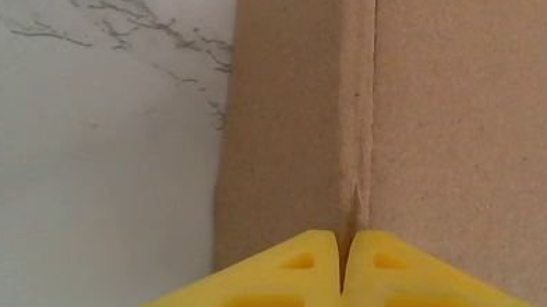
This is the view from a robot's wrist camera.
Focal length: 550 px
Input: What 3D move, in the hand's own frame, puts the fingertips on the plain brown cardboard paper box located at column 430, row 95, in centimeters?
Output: Right by 1.7 cm / up by 1.9 cm / forward by 2.6 cm.
